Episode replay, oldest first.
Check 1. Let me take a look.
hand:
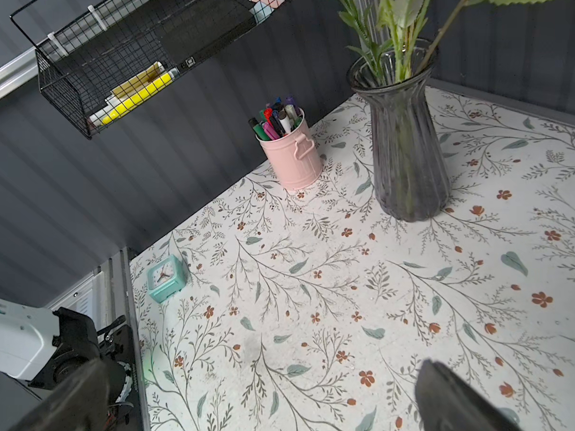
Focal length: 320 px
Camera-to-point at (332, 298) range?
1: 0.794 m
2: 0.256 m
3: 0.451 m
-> 3
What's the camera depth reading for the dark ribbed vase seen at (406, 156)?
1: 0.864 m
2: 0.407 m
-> 2
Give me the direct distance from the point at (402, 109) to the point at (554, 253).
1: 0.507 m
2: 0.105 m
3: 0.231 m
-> 3
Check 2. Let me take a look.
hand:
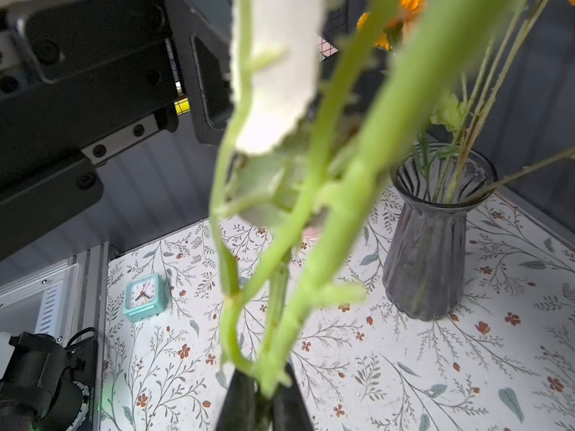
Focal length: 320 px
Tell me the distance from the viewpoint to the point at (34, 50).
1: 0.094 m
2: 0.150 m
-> 1
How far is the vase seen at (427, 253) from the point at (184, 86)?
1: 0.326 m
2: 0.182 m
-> 1
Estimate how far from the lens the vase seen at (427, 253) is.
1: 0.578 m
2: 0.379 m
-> 2
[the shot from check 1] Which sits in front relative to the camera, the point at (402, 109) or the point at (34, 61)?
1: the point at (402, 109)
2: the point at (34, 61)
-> 1
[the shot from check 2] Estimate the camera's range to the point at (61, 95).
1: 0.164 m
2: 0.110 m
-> 2
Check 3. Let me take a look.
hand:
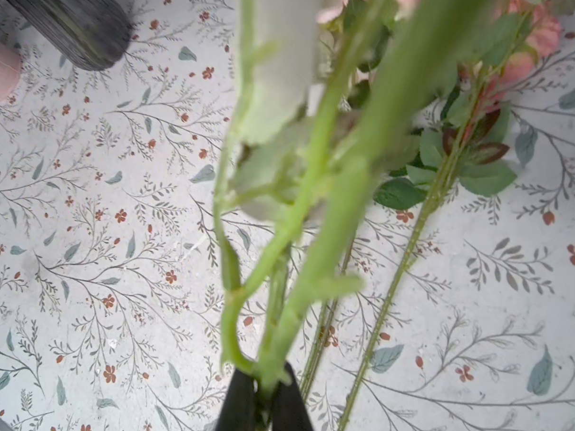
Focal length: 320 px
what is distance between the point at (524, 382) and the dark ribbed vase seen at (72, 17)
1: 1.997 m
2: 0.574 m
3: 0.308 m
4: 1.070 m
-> 2
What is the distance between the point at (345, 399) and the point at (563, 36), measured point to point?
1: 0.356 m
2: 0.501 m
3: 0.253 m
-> 1
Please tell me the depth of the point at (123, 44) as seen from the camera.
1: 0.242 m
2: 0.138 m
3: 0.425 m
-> 3
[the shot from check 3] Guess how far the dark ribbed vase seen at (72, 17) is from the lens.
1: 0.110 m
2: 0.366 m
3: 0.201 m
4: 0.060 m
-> 2
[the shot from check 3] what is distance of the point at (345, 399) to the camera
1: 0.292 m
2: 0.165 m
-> 1
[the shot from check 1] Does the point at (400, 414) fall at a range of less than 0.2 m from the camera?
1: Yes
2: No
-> 2
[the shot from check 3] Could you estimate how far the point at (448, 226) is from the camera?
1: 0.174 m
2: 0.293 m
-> 2
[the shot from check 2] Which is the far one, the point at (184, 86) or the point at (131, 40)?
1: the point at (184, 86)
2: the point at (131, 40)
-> 1
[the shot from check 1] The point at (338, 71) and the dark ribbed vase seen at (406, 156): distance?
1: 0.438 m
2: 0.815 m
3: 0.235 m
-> 1
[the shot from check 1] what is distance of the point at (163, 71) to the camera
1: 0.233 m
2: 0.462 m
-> 2
